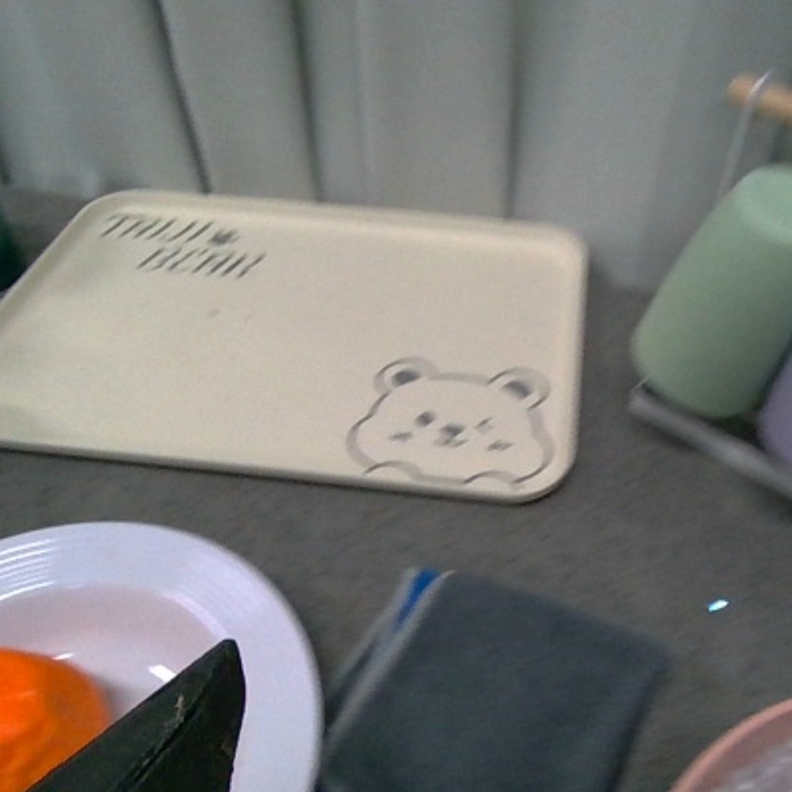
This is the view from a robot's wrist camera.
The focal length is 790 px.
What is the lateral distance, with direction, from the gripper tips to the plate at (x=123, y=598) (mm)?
Maybe 179 mm left.
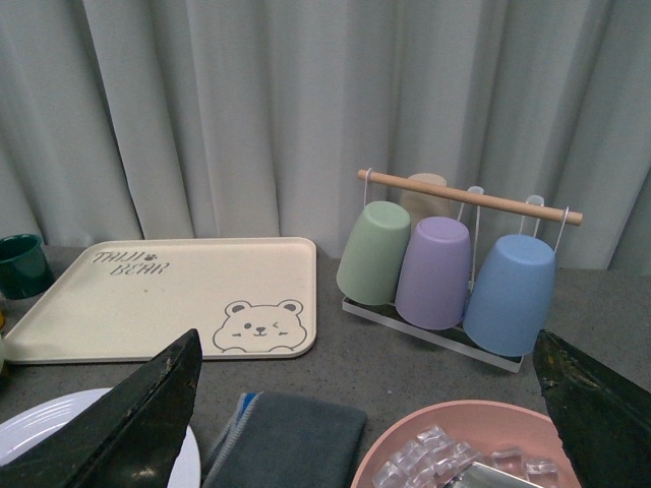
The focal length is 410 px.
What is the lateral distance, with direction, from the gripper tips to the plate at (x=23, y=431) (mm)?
Maybe 287 mm left.
